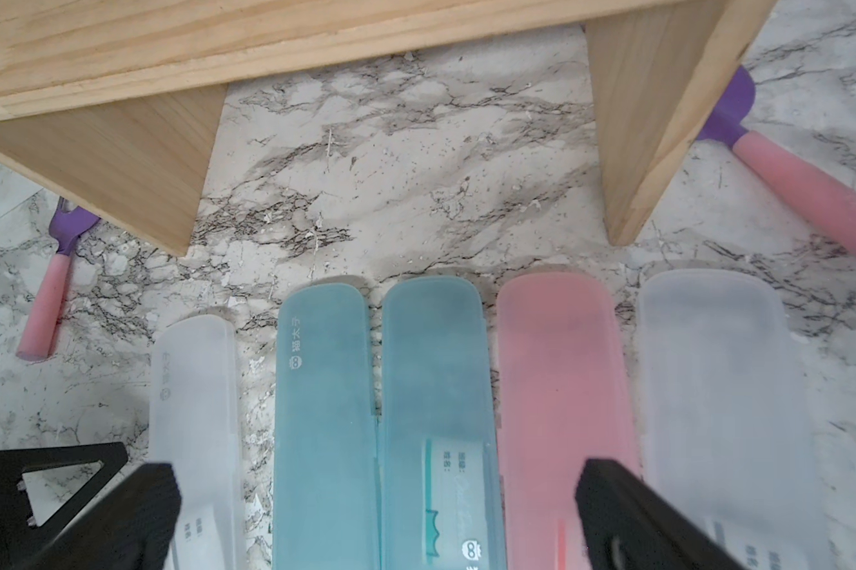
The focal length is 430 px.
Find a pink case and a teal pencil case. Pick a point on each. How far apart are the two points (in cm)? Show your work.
Pink case: at (565, 409), depth ≈ 27.4 cm
Teal pencil case: at (325, 513), depth ≈ 29.5 cm
Difference in the image plane ≈ 17.1 cm
Depth difference = 29.5 − 27.4 = 2.1 cm
Distance = √(difference in the image plane² + depth difference²) = √(17.1² + 2.1²) = 17.2 cm
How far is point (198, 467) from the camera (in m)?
0.333
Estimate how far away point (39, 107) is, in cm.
22.4
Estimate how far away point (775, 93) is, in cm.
31.6
